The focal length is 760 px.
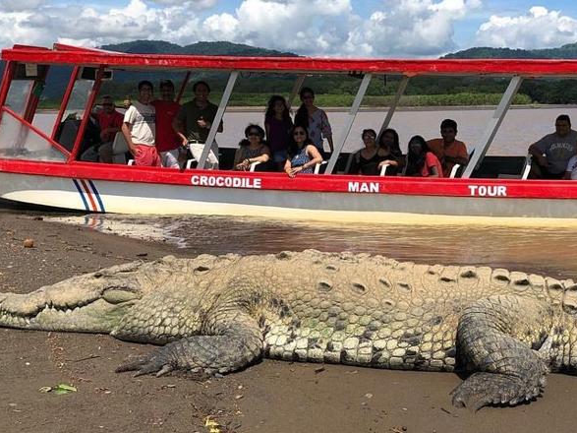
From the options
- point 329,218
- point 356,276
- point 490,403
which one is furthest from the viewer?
point 329,218

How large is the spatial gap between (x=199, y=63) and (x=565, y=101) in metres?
6.33

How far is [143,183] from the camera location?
36.8ft

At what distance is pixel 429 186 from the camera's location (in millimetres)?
10439

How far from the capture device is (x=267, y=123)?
11509 millimetres

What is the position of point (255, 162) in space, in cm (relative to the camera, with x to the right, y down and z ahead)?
(-49, -79, 1113)

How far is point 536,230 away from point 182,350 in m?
6.79

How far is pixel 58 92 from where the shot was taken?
12027 millimetres

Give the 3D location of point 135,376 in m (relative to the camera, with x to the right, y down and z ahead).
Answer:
(-0.91, 0.95, 4.51)

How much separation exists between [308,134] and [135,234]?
302 cm

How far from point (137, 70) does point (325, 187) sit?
360cm

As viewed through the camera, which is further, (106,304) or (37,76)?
(37,76)

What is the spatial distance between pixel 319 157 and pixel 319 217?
868 millimetres

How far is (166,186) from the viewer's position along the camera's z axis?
11.2 metres

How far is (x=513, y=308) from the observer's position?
4.69 metres

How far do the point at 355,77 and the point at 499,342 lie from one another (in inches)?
279

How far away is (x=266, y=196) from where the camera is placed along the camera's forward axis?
11001 millimetres

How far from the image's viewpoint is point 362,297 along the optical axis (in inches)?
194

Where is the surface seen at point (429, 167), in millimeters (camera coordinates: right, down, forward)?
(1970, -682, 10626)

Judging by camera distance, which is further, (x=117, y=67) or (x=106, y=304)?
(x=117, y=67)

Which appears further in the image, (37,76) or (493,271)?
(37,76)

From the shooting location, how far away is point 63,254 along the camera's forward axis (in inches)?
318

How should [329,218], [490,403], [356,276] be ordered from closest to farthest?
[490,403] < [356,276] < [329,218]
